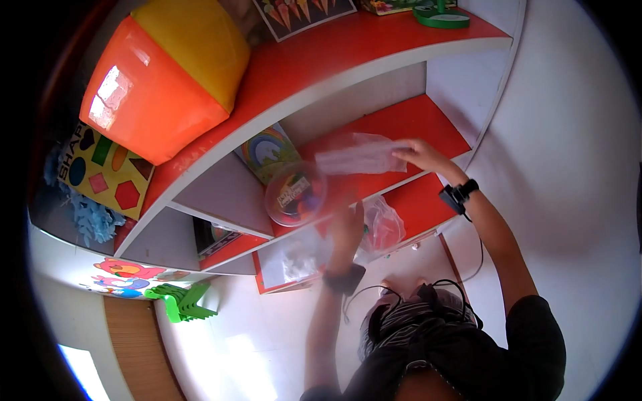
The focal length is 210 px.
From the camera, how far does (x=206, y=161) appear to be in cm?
21.7

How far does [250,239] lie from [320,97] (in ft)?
1.674

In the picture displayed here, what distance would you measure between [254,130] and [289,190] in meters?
0.295

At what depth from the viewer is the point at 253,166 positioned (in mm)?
558

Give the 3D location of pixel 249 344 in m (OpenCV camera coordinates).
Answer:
(-1.072, 1.561, 1.862)

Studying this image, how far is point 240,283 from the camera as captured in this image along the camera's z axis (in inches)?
71.09

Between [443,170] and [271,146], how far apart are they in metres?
0.432

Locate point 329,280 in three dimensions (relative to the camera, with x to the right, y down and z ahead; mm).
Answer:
(-22, 133, 376)

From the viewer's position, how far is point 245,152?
509 millimetres

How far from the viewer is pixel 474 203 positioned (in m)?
0.323

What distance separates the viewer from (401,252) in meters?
1.374

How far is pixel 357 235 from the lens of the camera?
1.231ft

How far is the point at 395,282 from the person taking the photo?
1.309 m

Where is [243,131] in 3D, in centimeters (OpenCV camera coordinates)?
(-11.3, -9.2, 20.5)

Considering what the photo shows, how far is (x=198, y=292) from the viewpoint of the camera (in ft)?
5.779
